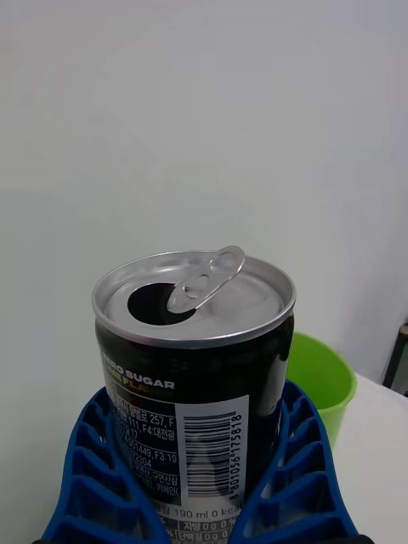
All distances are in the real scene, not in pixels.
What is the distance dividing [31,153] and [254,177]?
0.231 m

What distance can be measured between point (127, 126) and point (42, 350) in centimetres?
18.5

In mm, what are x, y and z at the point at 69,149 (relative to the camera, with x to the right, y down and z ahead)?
(-91, -85, 227)

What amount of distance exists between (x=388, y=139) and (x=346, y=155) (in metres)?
0.152

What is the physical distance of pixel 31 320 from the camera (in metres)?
0.245

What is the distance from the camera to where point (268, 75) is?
337 millimetres

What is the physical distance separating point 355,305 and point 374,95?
0.411 m

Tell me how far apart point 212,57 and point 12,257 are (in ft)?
0.760

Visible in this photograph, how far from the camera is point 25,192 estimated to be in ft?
0.711

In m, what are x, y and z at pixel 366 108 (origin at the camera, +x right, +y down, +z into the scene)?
(0.246, -0.248, 0.496)

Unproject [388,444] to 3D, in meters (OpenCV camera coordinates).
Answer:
(0.317, 0.291, 0.566)

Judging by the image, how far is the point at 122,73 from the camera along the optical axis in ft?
0.780

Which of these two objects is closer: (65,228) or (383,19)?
(65,228)

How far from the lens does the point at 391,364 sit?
3.736 feet

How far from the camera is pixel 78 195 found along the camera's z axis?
24.1 centimetres

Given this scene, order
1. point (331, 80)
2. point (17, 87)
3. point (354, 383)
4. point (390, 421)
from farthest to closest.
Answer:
1. point (390, 421)
2. point (331, 80)
3. point (354, 383)
4. point (17, 87)

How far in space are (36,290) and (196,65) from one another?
22.2 cm

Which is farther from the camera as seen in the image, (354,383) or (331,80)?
(331,80)

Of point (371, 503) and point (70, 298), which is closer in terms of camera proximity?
point (70, 298)

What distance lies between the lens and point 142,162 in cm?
26.9

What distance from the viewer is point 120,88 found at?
240 millimetres

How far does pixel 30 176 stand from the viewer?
0.216 metres

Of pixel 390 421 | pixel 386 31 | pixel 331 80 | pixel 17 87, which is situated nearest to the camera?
pixel 17 87
